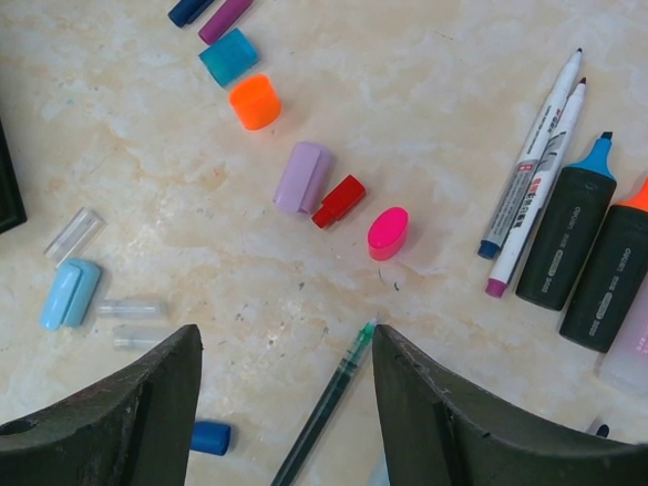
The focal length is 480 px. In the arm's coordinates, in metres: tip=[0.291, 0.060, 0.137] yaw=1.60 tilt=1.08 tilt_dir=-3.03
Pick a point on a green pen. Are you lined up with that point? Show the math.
Green pen: at (328, 403)
Going straight down, the gripper lands at: (327, 349)
Offset right in the picture ~ 0.000 m
Offset up in the picture ~ -0.029 m
Picture right, in the arm's axes = (cos(yaw), sin(yaw)) = (cos(1.60), sin(1.60)) = (-0.029, 1.000)
Picture up, in the arm's axes = (-sin(yaw), cos(yaw)) = (-1.000, -0.029)
Move = offset right * picture right + offset up * picture up = 0.000 * (-0.029, 1.000) + (-0.029) * (-1.000, -0.029) = (0.029, 0.001) m
Goal = tip + move = (0.291, 0.060) + (0.029, 0.001) = (0.320, 0.061) m
Length of the move = sqrt(0.029**2 + 0.001**2) = 0.029 m
Lined up (within 0.02 m)? 0.029 >= 0.02, so no
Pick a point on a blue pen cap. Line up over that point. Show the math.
Blue pen cap: at (229, 58)
Going straight down, the gripper lands at: (327, 349)
Offset right in the picture ~ -0.058 m
Offset up in the picture ~ 0.180 m
Picture right, in the arm's axes = (cos(yaw), sin(yaw)) = (cos(1.60), sin(1.60)) = (-0.029, 1.000)
Picture up, in the arm's axes = (-sin(yaw), cos(yaw)) = (-1.000, -0.029)
Move = offset right * picture right + offset up * picture up = -0.058 * (-0.029, 1.000) + 0.180 * (-1.000, -0.029) = (-0.178, -0.063) m
Goal = tip + move = (0.291, 0.060) + (-0.178, -0.063) = (0.113, -0.003) m
Length of the move = sqrt((-0.178)**2 + (-0.063)**2) = 0.189 m
Lined up already (within 0.02 m)? 0.189 >= 0.02, so no
